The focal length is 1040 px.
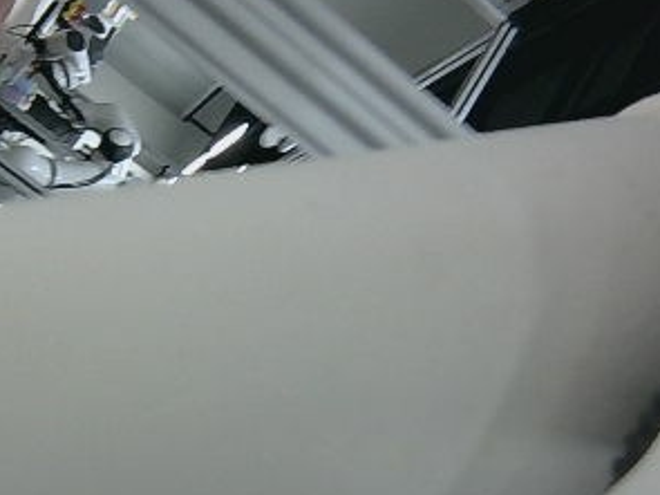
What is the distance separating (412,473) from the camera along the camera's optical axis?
0.106 m

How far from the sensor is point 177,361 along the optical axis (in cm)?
10.4

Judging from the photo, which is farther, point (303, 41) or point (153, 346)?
point (303, 41)

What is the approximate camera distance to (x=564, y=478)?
111 mm

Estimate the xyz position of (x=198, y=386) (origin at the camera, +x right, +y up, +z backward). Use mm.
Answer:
(-13, -14, -104)

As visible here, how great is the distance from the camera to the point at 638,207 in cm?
11.7

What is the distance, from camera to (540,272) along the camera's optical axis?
0.112 meters

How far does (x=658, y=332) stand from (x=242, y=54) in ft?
1.494

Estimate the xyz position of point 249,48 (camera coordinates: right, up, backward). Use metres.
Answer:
(-0.042, 0.102, -0.545)

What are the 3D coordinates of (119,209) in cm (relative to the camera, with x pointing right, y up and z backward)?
(-2.4, 0.4, -11.5)

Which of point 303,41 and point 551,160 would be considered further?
point 303,41

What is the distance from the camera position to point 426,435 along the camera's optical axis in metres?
0.106

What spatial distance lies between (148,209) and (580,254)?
47 millimetres

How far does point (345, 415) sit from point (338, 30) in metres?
0.467

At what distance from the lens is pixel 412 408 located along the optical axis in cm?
10.6

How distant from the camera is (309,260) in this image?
0.363ft

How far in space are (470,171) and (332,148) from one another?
1.464 feet

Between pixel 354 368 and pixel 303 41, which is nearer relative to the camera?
pixel 354 368

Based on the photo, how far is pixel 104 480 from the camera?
10.2 centimetres
